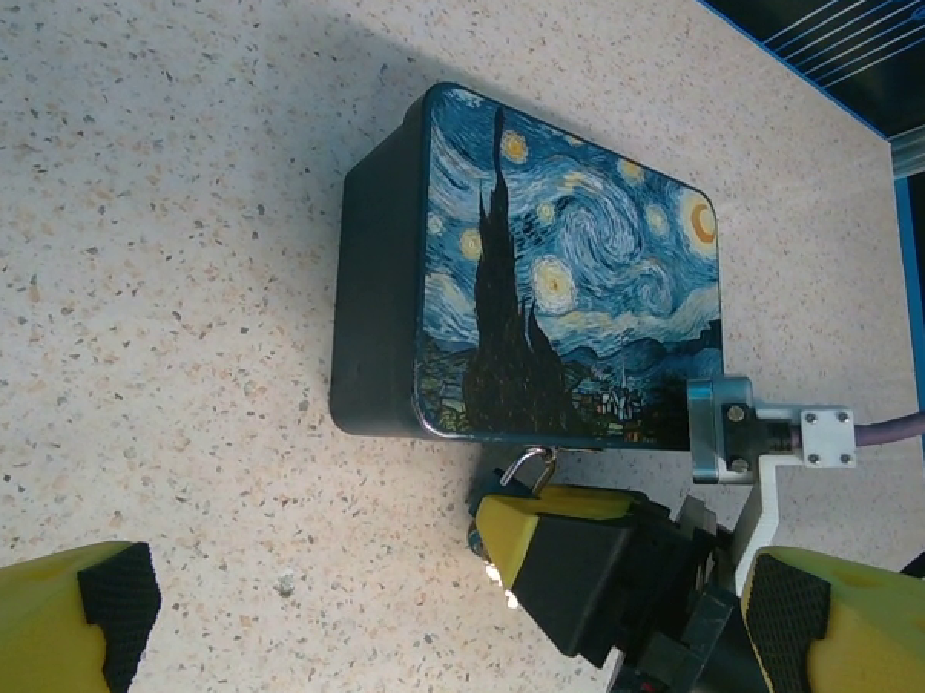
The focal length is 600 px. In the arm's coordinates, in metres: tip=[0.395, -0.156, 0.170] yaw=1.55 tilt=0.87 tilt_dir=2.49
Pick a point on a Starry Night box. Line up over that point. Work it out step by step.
Starry Night box: pixel (526, 299)
Where the gripper would land: (203, 514)
Gap right in the image: about 0.091 m
Gap up in the image: about 0.079 m
Image right, in the arm's axes = (cos(yaw), sin(yaw)) = (cos(1.55), sin(1.55)) = (0.021, 1.000)
Image up, in the arm's axes = (-sin(yaw), cos(yaw)) = (-1.000, 0.021)
Move = gap right * image right + gap up * image up = 0.091 * (0.021, 1.000) + 0.079 * (-1.000, 0.021) = (-0.077, 0.093) m
New position = tip + move = (0.395, -0.156) + (-0.077, 0.093) = (0.318, -0.063) m
Distance to move = sqrt((-0.077)^2 + 0.093^2) = 0.121 m
Lined up to begin with (within 0.02 m)? 0.121 >= 0.02, so no
